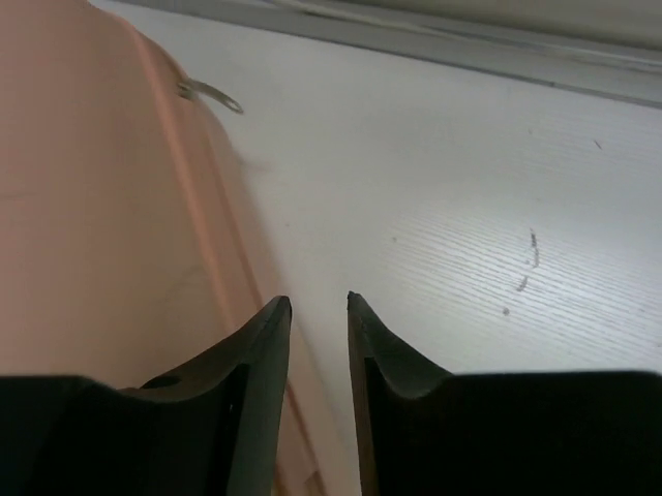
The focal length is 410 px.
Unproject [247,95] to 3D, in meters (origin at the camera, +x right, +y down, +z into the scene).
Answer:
(-0.076, -0.129, 0.359)

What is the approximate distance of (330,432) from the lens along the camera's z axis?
0.275 metres

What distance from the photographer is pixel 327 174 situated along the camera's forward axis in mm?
329

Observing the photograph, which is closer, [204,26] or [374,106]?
[374,106]

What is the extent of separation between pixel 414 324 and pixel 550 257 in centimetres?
10.7

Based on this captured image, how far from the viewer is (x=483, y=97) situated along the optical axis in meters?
0.318

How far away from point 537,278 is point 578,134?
112 millimetres

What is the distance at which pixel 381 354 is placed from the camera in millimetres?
88

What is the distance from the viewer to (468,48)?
0.330 metres

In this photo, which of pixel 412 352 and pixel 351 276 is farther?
pixel 351 276

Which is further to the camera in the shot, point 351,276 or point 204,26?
point 204,26

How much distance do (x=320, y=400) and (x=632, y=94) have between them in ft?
1.039

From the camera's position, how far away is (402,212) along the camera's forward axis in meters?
0.310

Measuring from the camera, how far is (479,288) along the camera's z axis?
290 mm

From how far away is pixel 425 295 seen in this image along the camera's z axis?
0.296 meters

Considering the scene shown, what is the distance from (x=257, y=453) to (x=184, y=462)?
35 millimetres

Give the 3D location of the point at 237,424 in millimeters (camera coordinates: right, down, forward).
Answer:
(-17, 31, 69)

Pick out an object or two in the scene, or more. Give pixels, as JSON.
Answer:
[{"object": "shell", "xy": [93, 207]}]
